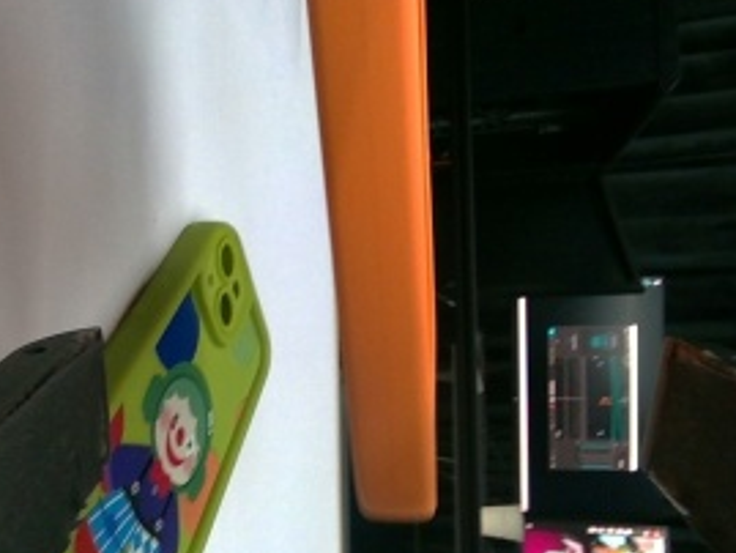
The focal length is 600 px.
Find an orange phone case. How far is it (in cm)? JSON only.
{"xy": [368, 15], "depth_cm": 6.3}
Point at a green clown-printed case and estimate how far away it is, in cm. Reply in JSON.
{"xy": [187, 349], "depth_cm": 19.1}
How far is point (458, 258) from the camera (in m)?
1.149
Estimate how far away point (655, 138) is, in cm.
177.7
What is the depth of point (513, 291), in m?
1.485
